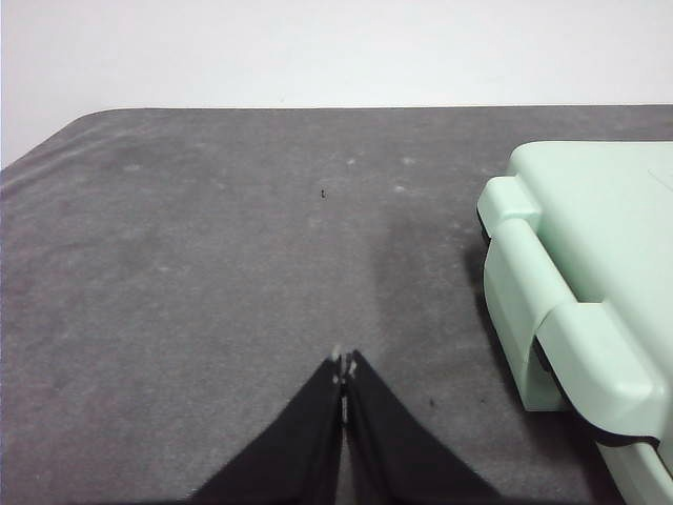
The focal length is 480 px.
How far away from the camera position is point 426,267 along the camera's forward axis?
1.174 ft

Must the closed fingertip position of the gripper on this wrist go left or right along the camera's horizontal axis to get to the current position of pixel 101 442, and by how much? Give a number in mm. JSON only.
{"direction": "left", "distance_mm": 121}

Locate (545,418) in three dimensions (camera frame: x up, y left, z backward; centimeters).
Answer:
(-8.5, -10.3, -24.7)

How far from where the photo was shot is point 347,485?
0.728 ft

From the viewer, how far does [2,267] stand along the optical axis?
362 millimetres

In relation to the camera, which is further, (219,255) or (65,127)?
(65,127)

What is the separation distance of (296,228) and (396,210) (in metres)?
0.094

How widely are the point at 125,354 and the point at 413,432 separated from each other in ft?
0.825

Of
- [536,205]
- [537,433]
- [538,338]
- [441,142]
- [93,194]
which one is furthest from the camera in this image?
[441,142]

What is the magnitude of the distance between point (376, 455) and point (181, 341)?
244 mm

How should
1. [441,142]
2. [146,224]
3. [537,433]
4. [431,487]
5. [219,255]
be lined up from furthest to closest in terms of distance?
[441,142] > [146,224] > [219,255] > [537,433] > [431,487]

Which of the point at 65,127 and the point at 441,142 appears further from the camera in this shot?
the point at 65,127

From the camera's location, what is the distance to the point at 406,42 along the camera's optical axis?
64.5 cm

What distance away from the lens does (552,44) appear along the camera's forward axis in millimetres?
650

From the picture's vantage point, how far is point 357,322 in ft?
1.014

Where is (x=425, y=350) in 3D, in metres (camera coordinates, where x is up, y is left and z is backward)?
(-0.059, -0.049, -0.288)

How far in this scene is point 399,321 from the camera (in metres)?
0.310

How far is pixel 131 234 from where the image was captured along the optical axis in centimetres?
40.1

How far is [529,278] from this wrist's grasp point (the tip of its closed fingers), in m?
0.136

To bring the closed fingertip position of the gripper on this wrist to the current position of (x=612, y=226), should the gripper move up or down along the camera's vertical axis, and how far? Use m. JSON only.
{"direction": "up", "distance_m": 0.042}

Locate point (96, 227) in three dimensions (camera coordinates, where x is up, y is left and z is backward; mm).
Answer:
(22, 212, -410)

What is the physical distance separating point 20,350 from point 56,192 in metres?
0.230

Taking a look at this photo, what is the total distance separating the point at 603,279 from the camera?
20.6 centimetres

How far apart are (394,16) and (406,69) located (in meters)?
0.070

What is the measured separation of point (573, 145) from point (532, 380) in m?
0.171

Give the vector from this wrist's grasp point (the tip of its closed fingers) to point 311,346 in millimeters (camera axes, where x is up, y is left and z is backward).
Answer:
(-28, 21, -168)

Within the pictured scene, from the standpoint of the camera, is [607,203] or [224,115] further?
[224,115]
